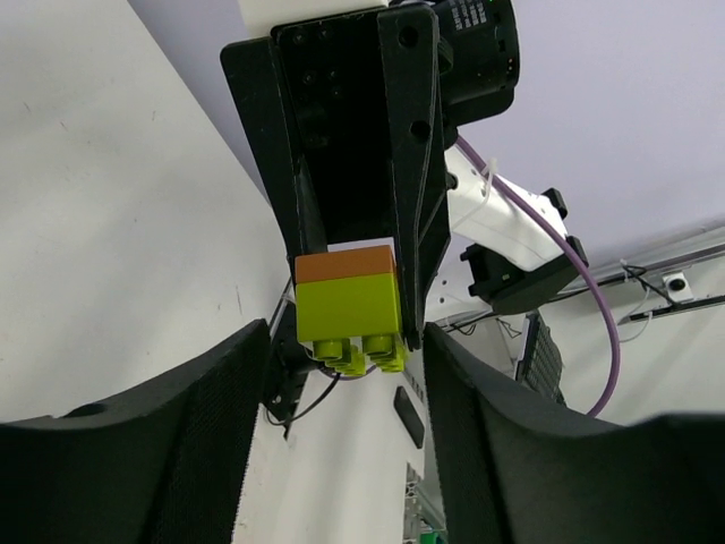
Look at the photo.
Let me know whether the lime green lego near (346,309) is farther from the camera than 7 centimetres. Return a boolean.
true

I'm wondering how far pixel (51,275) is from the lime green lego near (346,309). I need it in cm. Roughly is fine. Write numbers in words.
forty-one centimetres

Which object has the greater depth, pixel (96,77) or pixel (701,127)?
pixel (701,127)

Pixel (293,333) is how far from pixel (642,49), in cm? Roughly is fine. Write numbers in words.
sixty-eight centimetres

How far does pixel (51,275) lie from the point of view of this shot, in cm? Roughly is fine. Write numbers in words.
forty-two centimetres

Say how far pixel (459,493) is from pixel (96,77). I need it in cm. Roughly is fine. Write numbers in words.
sixty-five centimetres

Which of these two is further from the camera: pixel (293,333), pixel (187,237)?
pixel (293,333)

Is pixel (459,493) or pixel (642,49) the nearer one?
pixel (459,493)

